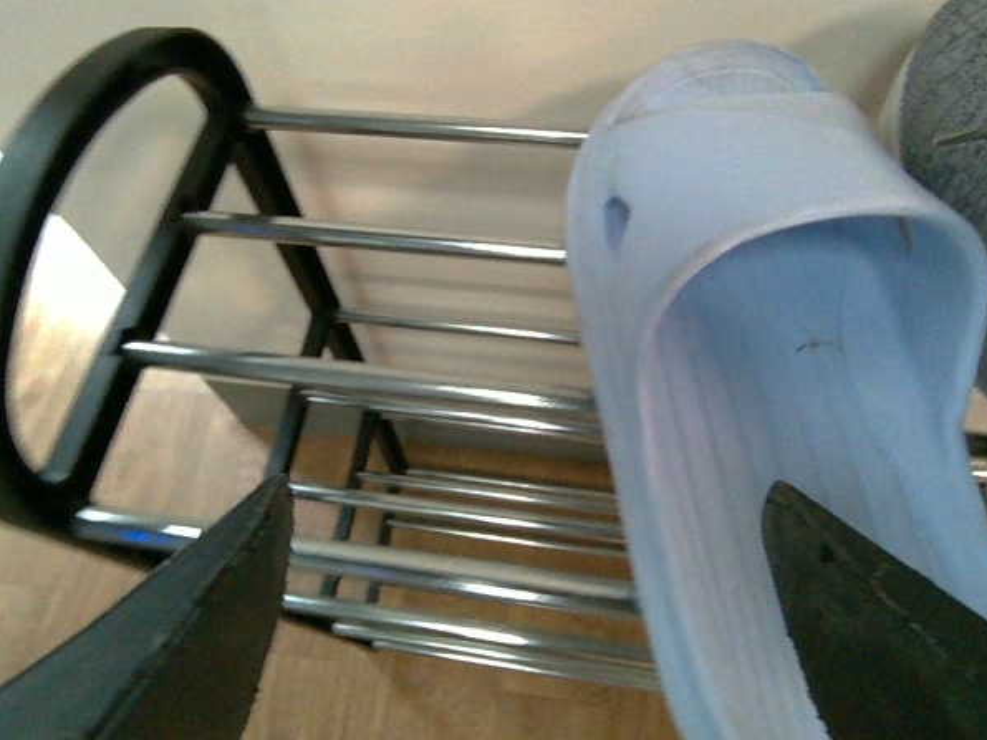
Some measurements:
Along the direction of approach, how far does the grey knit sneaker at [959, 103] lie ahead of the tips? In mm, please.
123
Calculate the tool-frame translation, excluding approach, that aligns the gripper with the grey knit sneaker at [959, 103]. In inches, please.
right: 5.2, up: 1.5
